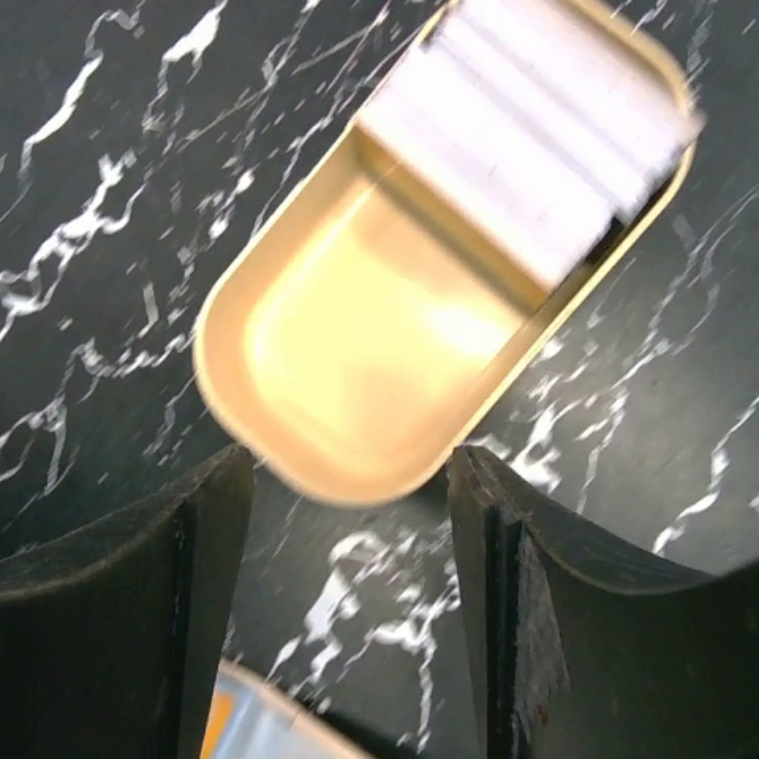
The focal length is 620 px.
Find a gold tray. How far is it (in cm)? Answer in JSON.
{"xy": [370, 324], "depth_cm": 25.2}
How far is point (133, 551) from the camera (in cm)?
8.2
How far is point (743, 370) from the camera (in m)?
0.237
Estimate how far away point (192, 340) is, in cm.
26.7
